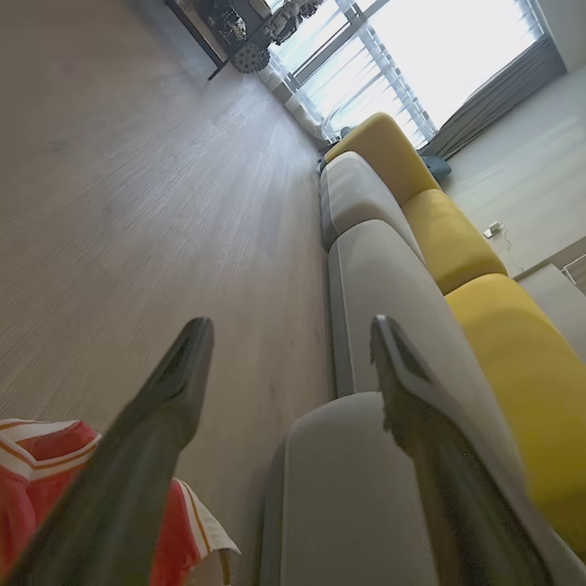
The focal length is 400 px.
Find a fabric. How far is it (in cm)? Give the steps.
Position in the image: (378, 141)
Opposite edges: (353, 130), (404, 202)
Span in the image = sqrt((404 - 353)^2 + (202 - 130)^2) = 88 px
True span: about 63.0 cm
Distance from the camera = focal length * true span / span in the image = 400 * 63.0 / 88 = 286.4 cm
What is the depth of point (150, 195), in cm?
102.8
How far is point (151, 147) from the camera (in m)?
1.19
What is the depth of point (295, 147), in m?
2.79
